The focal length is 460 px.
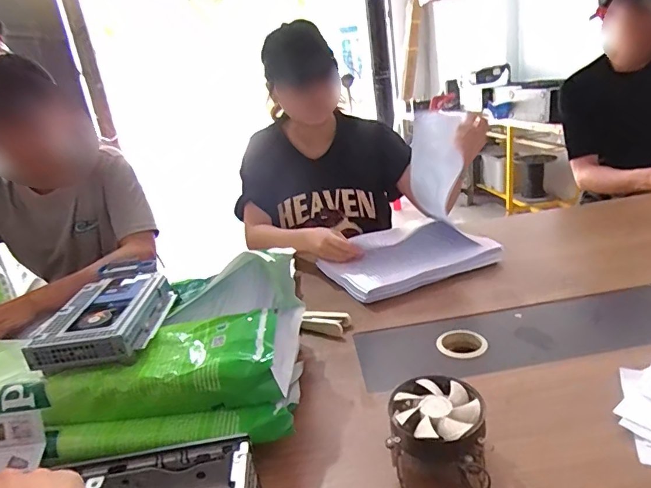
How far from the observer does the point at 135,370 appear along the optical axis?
0.519 m

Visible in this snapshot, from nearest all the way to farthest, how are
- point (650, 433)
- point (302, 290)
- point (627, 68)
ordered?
point (650, 433)
point (302, 290)
point (627, 68)

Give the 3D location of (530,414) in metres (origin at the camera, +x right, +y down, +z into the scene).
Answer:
(0.231, 0.192, 0.508)

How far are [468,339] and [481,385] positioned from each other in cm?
10.9

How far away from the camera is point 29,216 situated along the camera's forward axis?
1.287 meters

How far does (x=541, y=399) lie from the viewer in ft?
1.735

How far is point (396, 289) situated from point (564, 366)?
305 mm

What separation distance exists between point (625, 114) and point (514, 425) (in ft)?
4.562

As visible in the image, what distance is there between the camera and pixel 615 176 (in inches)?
51.15

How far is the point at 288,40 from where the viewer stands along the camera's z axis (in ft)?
3.455

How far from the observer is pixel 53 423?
1.733 ft

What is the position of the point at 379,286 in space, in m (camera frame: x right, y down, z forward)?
(0.097, 0.076, 0.811)

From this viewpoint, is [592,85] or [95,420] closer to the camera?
[95,420]

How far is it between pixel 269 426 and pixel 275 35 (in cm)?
90.3

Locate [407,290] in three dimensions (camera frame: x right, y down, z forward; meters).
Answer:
(0.149, 0.084, 0.820)

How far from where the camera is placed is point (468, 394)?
0.466 m

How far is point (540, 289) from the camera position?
789 mm

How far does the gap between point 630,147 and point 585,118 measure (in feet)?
0.573

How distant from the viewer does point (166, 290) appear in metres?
0.654

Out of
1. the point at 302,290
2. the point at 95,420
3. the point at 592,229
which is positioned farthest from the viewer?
the point at 592,229

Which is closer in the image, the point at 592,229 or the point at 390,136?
the point at 592,229

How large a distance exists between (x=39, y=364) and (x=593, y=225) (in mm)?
1114

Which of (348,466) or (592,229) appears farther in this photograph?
(592,229)
